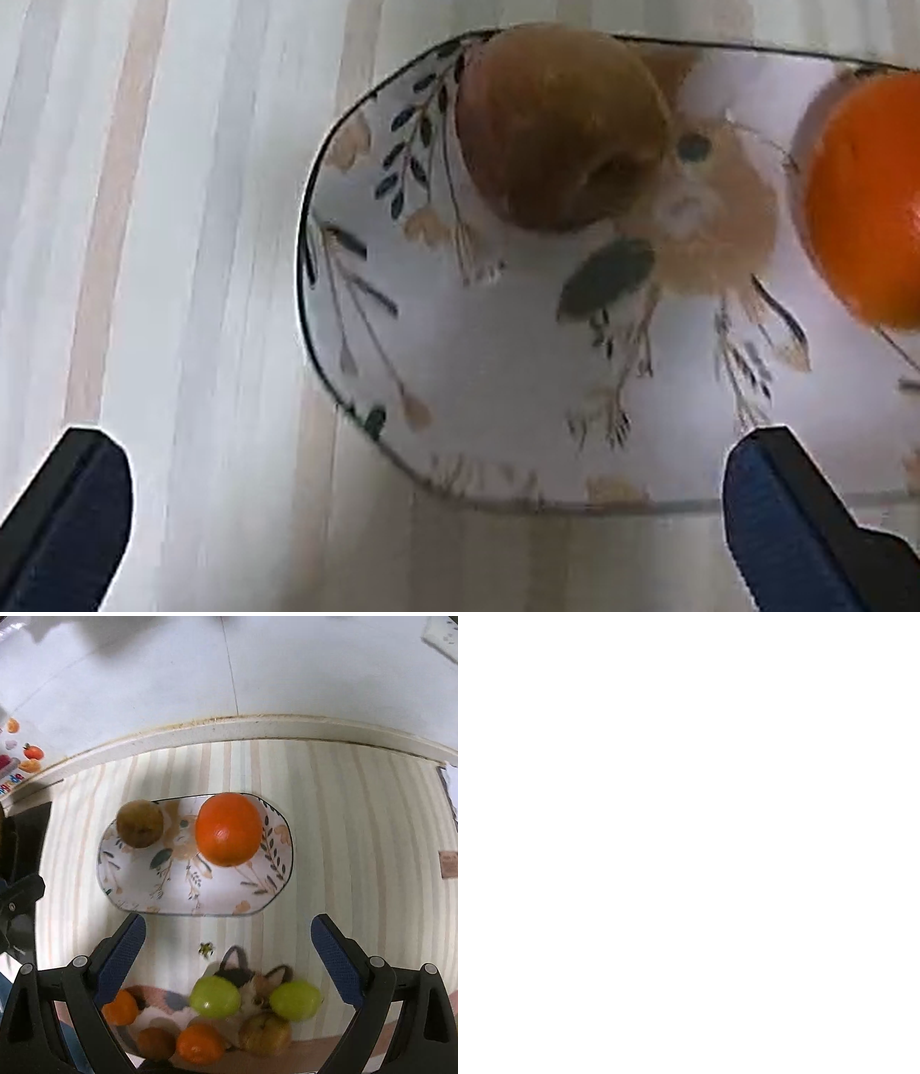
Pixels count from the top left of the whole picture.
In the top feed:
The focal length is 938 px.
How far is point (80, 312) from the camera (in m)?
0.308
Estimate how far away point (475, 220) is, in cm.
31.5
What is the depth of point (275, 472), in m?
0.294
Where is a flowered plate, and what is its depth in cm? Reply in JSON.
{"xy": [402, 402], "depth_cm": 28.5}
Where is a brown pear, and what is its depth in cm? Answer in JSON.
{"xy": [558, 127], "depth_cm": 26.4}
